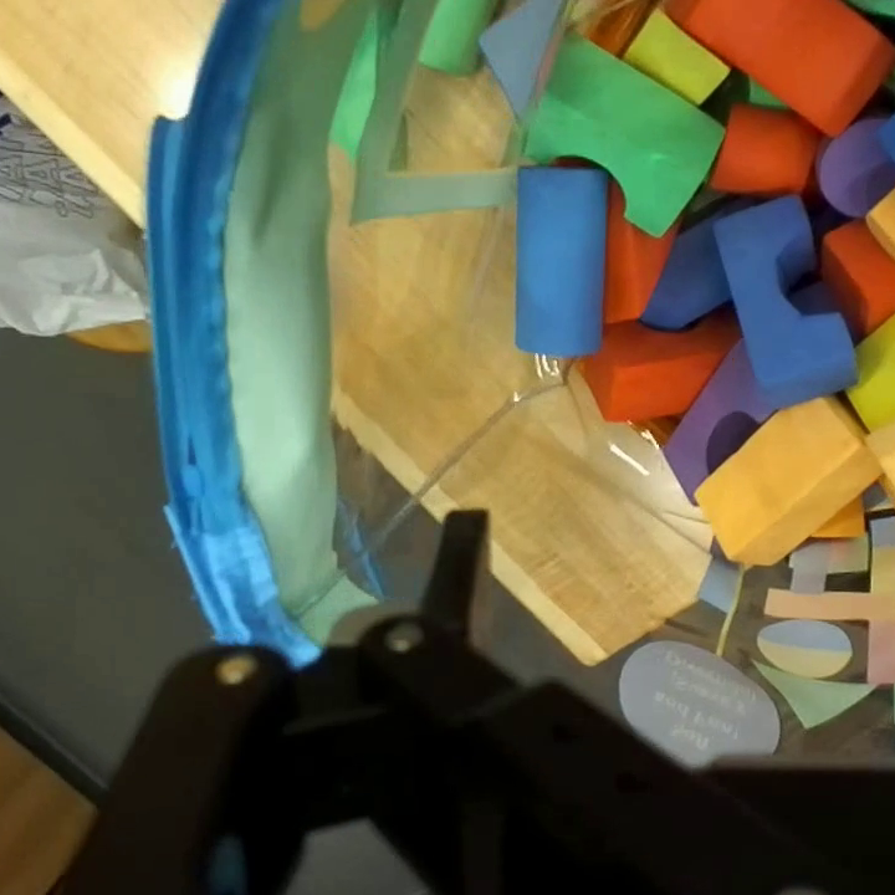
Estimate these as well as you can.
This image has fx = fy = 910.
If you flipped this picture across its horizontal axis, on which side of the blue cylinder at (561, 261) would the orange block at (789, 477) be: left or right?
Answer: right
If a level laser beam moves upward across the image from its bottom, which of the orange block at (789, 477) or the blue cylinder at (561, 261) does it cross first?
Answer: the orange block
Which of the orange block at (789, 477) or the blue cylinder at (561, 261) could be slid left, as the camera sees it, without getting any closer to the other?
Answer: the blue cylinder
